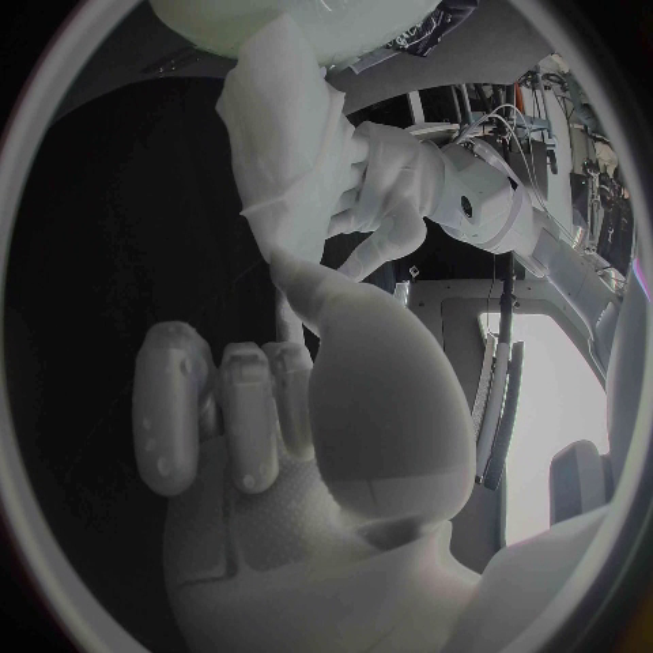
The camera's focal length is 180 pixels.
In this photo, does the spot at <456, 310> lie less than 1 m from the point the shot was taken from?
no

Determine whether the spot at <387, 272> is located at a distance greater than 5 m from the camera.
no

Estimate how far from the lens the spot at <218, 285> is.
around 0.51 m

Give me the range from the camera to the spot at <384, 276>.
around 2.34 m

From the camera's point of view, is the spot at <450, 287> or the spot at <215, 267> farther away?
the spot at <450, 287>

